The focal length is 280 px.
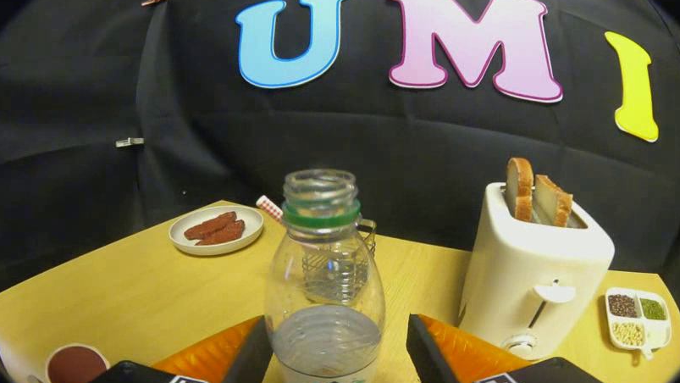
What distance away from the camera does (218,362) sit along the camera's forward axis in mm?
83

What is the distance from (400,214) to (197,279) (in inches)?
16.25

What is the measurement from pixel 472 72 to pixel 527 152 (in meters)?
0.20

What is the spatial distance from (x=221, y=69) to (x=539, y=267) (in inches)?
33.73

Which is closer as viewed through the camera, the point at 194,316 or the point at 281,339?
the point at 281,339

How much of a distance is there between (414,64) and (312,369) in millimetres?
561

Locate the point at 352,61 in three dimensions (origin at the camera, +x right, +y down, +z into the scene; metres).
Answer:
(0.026, -0.318, 0.531)

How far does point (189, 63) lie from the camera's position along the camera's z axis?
0.73 metres

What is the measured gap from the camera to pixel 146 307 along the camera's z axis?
274mm

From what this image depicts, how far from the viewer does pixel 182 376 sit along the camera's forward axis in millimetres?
62

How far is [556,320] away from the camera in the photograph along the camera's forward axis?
160 mm

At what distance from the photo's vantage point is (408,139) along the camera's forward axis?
52.4 cm

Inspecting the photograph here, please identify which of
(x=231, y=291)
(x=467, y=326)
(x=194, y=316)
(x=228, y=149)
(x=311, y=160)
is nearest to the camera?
(x=467, y=326)

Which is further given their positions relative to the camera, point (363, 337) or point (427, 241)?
point (427, 241)

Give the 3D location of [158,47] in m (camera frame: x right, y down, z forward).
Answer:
(-0.692, -0.650, 0.751)

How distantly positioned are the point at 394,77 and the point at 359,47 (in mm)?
115

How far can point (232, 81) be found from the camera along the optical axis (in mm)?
673

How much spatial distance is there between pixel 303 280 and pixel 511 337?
0.21m

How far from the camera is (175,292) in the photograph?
318 millimetres

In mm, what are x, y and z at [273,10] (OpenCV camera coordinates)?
(-175, -556, 571)

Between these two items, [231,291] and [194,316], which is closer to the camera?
[194,316]

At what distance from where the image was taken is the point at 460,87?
45.8 centimetres

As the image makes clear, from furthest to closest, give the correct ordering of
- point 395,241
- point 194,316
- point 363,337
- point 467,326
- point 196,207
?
point 196,207, point 395,241, point 194,316, point 467,326, point 363,337
